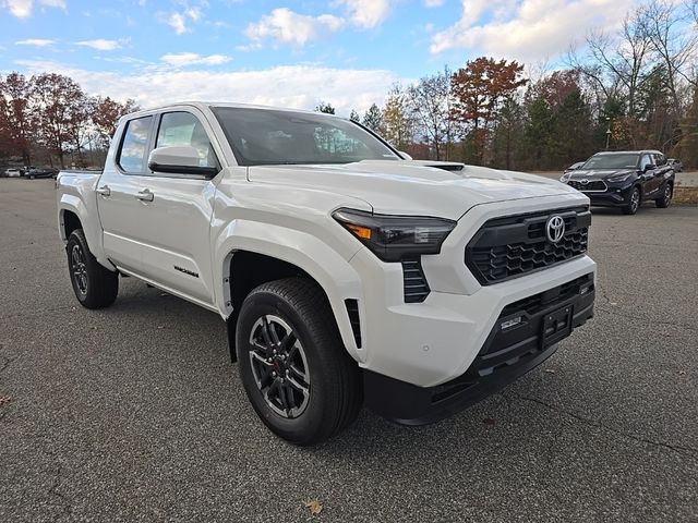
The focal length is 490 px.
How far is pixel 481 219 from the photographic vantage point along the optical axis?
2.05 m

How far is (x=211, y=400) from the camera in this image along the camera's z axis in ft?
9.98

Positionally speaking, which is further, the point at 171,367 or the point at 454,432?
the point at 171,367

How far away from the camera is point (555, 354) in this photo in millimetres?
3637

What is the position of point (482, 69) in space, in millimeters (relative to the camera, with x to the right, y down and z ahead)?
(11305, -16288, 41312)

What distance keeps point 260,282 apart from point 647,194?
13211 millimetres

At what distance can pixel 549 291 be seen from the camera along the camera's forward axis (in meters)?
2.35

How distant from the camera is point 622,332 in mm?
4066

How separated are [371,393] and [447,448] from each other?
66 centimetres

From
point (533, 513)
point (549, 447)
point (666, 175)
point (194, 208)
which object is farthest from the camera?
point (666, 175)

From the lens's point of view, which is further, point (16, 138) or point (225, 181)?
point (16, 138)

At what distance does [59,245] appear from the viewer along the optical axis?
30.2ft

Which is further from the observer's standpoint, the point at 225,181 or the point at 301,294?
the point at 225,181

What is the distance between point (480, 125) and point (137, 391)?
44130 millimetres

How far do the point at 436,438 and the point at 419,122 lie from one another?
44.6 m

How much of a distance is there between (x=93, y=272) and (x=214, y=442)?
291 centimetres

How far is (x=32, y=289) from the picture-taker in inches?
231

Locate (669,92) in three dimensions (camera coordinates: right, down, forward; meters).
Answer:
(21.88, -11.59, 33.38)

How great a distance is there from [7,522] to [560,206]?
288 centimetres

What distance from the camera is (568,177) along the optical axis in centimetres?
1313

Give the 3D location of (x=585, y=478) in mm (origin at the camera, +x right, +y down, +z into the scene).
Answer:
(1089, 1004, 2252)

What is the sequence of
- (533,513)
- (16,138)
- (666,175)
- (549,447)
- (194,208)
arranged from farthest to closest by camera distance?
(16,138) > (666,175) > (194,208) > (549,447) > (533,513)

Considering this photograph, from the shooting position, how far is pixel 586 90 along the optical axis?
44.6 meters
